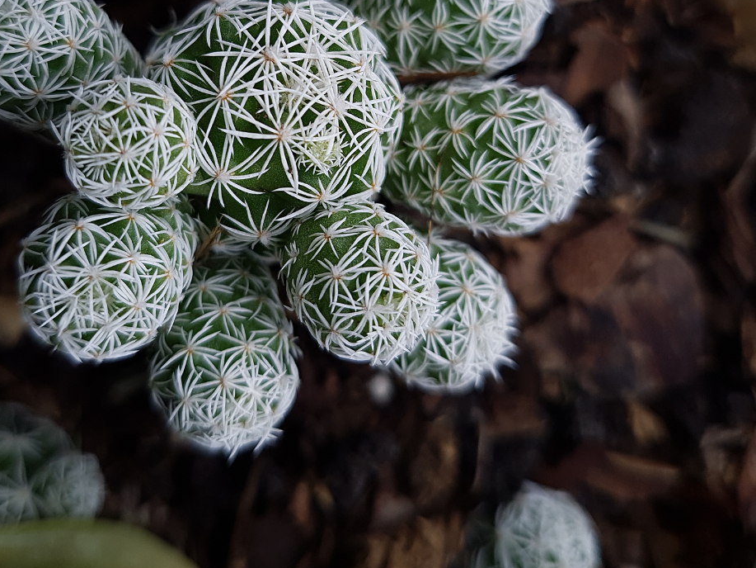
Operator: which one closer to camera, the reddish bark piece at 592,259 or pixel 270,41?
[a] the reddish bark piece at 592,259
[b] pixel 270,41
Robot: [b]
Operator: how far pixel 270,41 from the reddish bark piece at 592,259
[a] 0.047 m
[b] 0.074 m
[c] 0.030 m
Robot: [b]
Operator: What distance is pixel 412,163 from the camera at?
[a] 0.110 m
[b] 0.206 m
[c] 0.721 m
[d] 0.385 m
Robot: [a]
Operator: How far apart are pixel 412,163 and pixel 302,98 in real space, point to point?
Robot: 0.024 m
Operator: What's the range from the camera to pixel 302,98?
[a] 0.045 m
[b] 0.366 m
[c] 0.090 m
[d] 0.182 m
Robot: [c]
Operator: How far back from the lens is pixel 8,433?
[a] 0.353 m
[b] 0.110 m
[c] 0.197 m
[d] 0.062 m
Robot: [b]
